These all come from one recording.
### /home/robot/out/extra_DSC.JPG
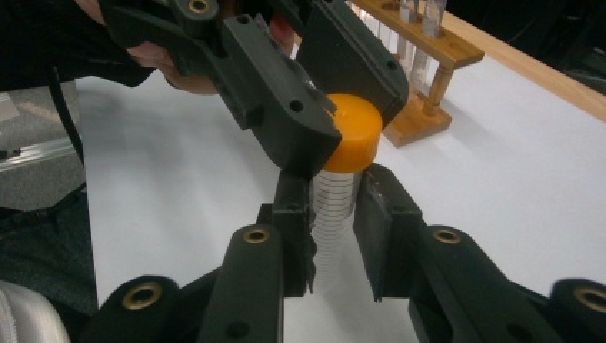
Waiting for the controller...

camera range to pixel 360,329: 19.4 cm
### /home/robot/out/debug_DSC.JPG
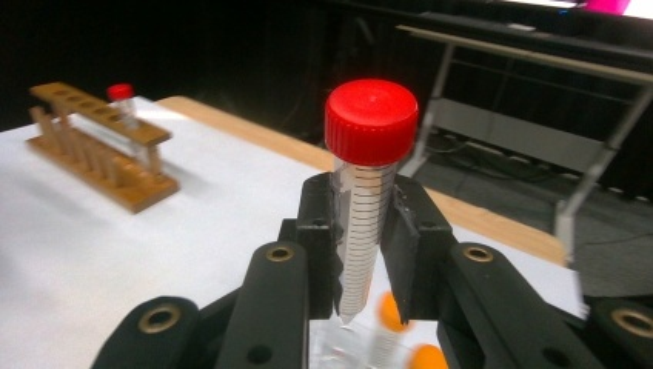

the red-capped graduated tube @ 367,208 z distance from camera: 7.6 cm
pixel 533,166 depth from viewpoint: 199.1 cm
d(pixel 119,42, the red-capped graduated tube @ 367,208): 138.6 cm
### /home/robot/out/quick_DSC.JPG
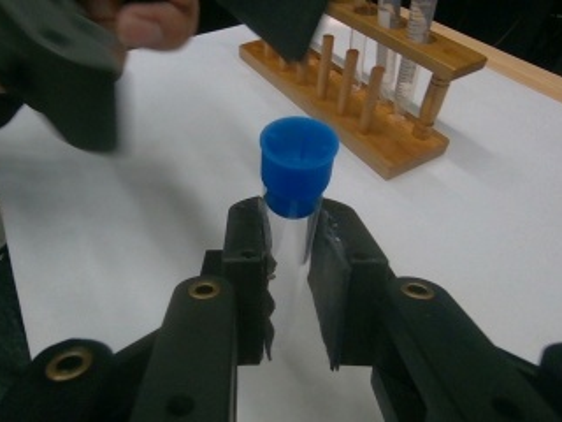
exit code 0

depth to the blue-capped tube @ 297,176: 6.5 cm
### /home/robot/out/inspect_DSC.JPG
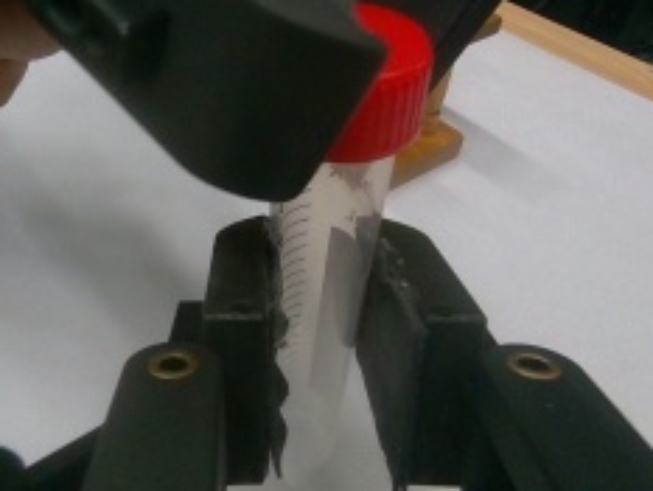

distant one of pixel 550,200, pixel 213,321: Pixel 550,200
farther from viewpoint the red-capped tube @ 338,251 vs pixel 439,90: Pixel 439,90
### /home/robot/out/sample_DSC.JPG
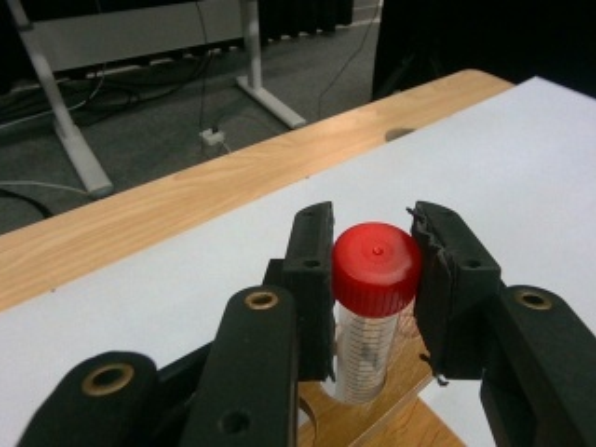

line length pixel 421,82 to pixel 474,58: 27.3 cm
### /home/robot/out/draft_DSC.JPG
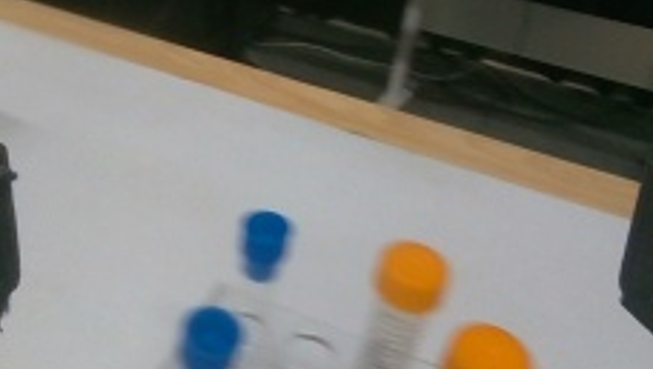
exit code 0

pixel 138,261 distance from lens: 33.9 cm
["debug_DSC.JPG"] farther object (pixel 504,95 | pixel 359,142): Pixel 504,95
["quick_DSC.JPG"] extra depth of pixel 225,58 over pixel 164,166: 12.6 cm
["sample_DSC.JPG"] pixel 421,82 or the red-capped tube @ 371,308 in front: The red-capped tube @ 371,308
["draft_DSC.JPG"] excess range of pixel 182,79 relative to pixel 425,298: 38.0 cm
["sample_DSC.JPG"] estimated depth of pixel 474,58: 122.3 cm
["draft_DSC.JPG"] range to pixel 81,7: 157.9 cm
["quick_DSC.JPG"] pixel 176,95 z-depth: 37.7 cm
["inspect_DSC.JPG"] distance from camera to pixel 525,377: 7.0 cm
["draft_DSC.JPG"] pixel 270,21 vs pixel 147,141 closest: Pixel 147,141
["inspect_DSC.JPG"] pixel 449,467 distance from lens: 8.3 cm
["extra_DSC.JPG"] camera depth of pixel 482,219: 25.0 cm
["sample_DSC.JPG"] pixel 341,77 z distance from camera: 198.8 cm
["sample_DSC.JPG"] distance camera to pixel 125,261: 28.0 cm
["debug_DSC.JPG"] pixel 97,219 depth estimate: 38.3 cm
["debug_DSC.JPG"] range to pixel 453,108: 167.3 cm
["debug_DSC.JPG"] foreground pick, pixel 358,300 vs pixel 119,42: Pixel 358,300
